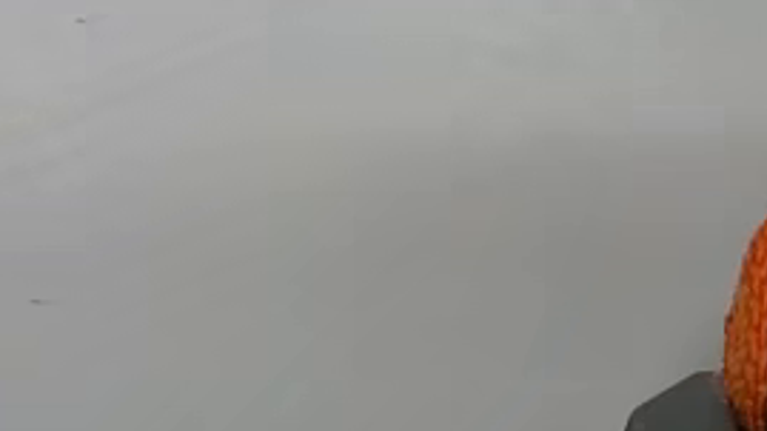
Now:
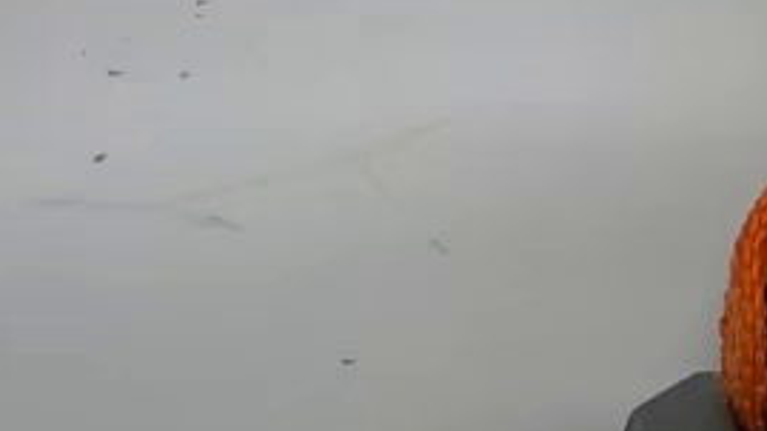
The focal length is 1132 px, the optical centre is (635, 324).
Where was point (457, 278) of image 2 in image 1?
[505, 273]
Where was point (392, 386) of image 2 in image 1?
[444, 370]
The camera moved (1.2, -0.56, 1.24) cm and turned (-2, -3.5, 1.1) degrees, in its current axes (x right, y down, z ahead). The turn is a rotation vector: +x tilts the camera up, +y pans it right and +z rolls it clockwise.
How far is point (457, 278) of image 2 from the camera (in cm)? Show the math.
Match in image 1: (505, 273)
Lens distortion: small
Corrected for the turn = (505, 273) rotated by (2, 3.5, -1.1) degrees = (573, 236)
Shift in x = 573 - 457 = 116 px
Pixels from centre = 573 - 635 = -62 px
Depth = (focal length · move right - pixels from centre · move ahead) / shift = (1132 · 1.2 - (-62) · 1.24) / 116 = (1358.4 - (-76.88)) / 116 = 1435.28 / 116 = 12.4 cm
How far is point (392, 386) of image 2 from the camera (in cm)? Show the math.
Match in image 1: (444, 370)
Lens distortion: small
Corrected for the turn = (444, 370) rotated by (2, 3.5, -1.1) degrees = (515, 333)
Shift in x = 515 - 392 = 123 px
Pixels from centre = 515 - 635 = -120 px
Depth = (focal length · move right - pixels from centre · move ahead) / shift = (1132 · 1.2 - (-120) · 1.24) / 123 = (1358.4 - (-148.8)) / 123 = 1507.2 / 123 = 12.3 cm
